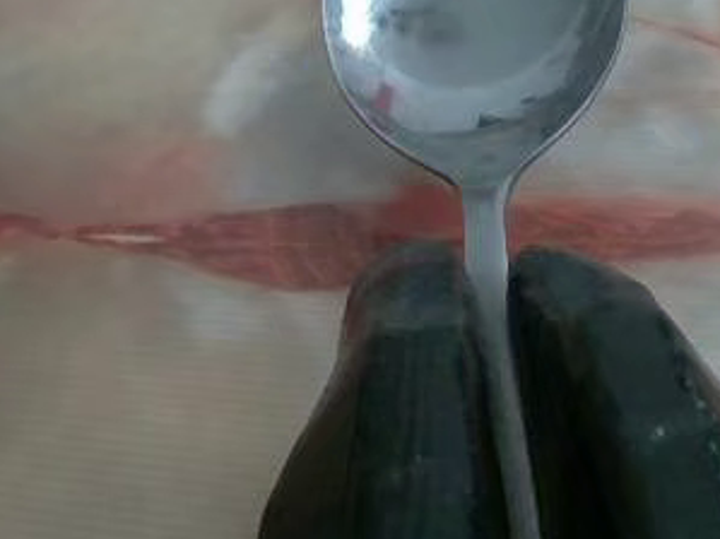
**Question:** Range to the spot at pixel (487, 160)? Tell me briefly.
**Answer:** Estimated at 13 centimetres.

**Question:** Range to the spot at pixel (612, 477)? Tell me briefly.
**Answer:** Estimated at 7 centimetres.

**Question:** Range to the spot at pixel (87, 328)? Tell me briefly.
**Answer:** Estimated at 13 centimetres.

